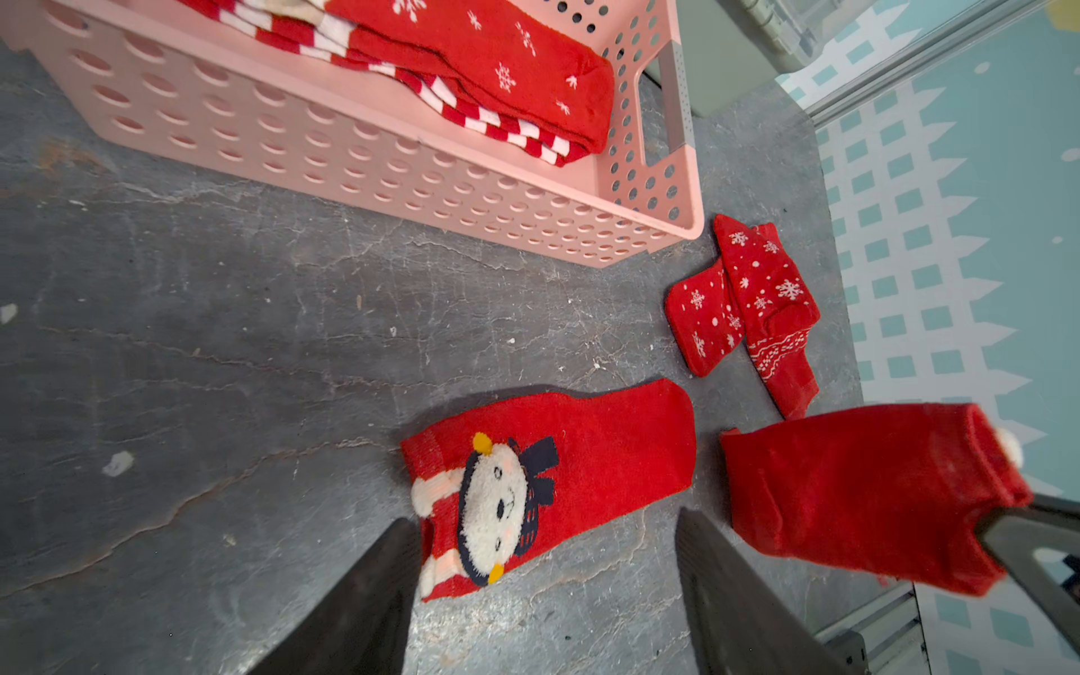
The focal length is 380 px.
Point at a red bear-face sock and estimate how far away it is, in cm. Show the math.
Position in the image: (561, 468)
Endpoints: (517, 398), (571, 538)
Size in the image = √((571 - 517)² + (538 - 398)²) = 150 px
Physical size ≈ 8.7 cm
Distance from the camera = focal length × physical size / size in the image = 380 × 8.7 / 150 = 22.0 cm
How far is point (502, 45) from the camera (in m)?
0.232
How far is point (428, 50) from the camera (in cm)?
20.7
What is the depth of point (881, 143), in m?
0.647
